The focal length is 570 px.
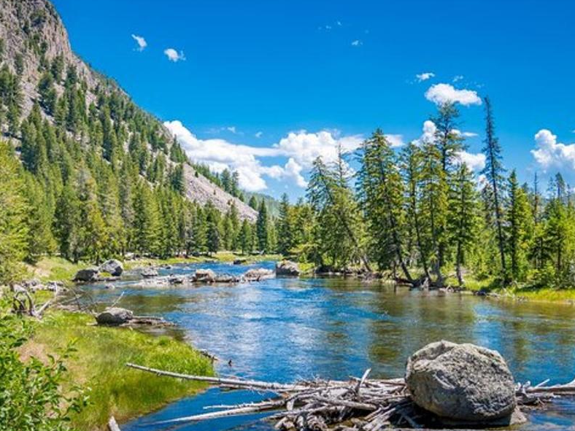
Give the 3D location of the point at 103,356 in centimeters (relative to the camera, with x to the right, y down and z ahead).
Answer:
(-677, 516, 2101)

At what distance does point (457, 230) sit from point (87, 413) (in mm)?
57463

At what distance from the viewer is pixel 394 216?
233 feet

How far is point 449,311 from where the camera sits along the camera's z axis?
40.9 m

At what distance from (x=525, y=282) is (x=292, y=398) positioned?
49.6 meters

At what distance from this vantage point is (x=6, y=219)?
4295 cm

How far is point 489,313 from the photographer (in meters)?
40.0

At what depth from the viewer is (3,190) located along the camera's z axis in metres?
42.0

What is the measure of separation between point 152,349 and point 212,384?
519cm

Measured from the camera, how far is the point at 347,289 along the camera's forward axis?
6021 centimetres

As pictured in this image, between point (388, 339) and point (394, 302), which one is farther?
point (394, 302)

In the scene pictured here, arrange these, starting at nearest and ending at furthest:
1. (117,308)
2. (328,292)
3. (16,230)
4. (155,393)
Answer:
1. (155,393)
2. (117,308)
3. (16,230)
4. (328,292)

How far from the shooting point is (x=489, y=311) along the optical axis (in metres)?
41.8

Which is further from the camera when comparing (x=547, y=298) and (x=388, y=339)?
(x=547, y=298)

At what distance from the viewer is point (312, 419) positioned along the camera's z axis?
15.3 metres

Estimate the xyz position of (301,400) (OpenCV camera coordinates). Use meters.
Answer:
(0.41, 5.35, 16.61)

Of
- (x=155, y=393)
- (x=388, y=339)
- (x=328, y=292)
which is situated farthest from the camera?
(x=328, y=292)

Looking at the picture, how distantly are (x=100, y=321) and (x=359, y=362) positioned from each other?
1726 cm

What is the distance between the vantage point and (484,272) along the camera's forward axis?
66.8 m

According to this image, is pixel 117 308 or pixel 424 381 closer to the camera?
pixel 424 381

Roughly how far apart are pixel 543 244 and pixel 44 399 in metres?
64.8

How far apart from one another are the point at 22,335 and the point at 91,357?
11.8 metres

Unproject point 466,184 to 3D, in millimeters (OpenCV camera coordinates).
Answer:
(21195, -3650, 66950)
